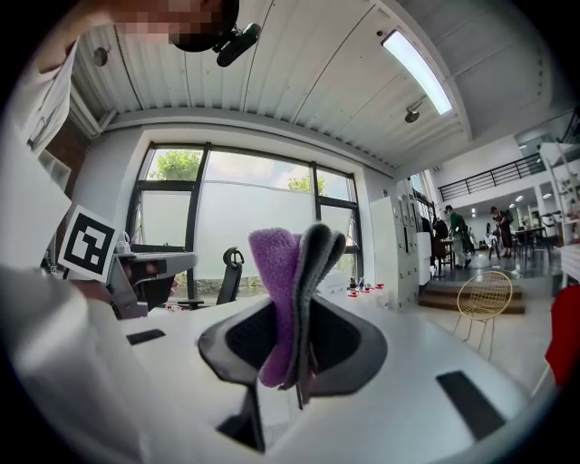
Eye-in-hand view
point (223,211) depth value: 1.66 meters
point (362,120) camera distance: 1.62 meters
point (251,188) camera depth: 1.85 meters
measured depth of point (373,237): 2.10 meters
